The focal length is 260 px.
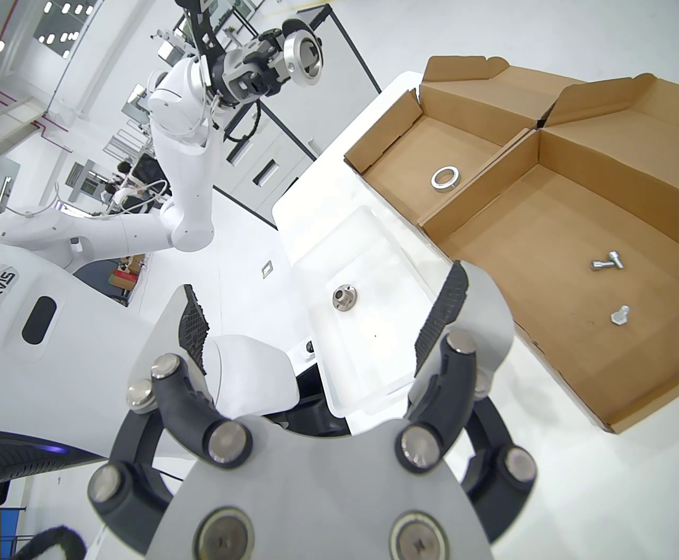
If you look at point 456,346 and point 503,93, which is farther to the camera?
point 503,93

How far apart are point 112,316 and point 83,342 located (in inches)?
2.33

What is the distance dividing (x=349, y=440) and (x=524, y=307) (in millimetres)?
369

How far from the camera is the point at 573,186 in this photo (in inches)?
13.00

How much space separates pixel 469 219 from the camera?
0.416m

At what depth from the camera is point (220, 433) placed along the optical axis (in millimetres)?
57

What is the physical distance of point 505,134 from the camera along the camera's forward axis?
1.325 feet

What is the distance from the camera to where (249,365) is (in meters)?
0.496

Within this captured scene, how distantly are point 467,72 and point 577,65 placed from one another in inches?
46.31

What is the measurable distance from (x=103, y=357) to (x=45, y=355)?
6.5cm

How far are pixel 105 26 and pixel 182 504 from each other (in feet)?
24.017

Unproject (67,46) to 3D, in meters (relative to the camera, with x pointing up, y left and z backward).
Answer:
(4.211, 4.725, -4.240)

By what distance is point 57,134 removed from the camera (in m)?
4.967

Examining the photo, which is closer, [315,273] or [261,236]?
[315,273]

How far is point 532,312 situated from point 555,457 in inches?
6.44

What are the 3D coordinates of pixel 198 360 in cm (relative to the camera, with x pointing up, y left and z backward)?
(-3.4, 4.7, -9.7)

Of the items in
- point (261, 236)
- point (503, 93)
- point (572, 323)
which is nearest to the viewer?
point (572, 323)

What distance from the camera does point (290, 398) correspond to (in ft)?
1.774

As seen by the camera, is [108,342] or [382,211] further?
[382,211]

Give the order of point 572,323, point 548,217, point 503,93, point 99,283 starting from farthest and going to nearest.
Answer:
1. point 99,283
2. point 503,93
3. point 548,217
4. point 572,323

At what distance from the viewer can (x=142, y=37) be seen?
450.9 cm

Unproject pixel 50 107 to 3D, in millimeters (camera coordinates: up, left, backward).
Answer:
(3307, 5449, -4722)

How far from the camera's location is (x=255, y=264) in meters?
2.562
